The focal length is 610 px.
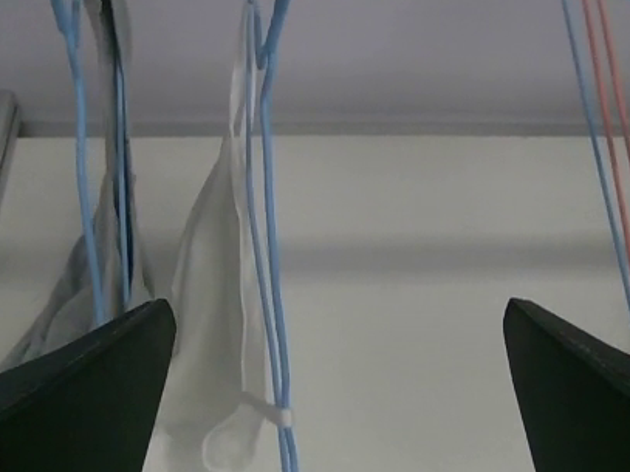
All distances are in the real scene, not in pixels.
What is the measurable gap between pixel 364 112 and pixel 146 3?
299 mm

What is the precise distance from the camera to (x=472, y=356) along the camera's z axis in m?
0.650

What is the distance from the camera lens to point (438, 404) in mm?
622

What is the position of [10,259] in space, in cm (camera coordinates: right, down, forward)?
(-32.8, 2.5, 66.7)

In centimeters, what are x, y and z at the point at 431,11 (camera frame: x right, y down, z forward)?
(12.6, -24.3, 65.4)

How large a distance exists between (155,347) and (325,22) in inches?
22.87

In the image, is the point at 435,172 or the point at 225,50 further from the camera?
the point at 435,172

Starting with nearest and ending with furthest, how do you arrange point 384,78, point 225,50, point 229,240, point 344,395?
point 229,240 → point 344,395 → point 225,50 → point 384,78

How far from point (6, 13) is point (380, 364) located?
20.85 inches

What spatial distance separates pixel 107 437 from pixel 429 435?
54.5 centimetres

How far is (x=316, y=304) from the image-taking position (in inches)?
26.25

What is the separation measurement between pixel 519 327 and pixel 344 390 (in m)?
0.505

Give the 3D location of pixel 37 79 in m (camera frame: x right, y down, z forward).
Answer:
(-0.321, -0.182, 0.719)

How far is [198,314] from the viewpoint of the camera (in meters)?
0.536

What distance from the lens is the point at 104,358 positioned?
10.9cm

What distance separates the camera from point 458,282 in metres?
0.692

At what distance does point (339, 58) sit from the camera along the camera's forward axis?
2.309ft

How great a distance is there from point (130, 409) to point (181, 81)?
0.646 meters

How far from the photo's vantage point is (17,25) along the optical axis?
0.649m

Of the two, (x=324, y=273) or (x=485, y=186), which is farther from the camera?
(x=485, y=186)

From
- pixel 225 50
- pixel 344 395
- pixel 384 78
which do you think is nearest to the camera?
pixel 344 395

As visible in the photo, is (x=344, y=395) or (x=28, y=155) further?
(x=28, y=155)

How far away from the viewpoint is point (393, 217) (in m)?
0.729
